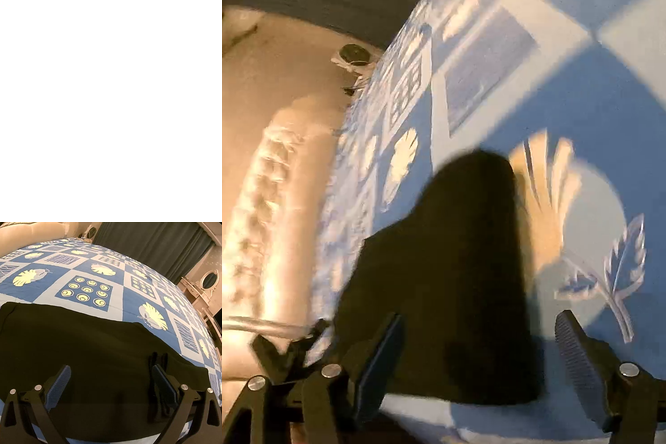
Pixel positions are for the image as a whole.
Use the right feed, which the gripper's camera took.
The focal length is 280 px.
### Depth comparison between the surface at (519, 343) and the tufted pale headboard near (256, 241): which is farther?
tufted pale headboard near (256, 241)

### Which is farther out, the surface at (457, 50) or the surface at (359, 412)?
surface at (457, 50)

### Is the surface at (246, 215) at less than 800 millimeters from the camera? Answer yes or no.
no

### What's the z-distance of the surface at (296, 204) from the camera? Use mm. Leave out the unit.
1335

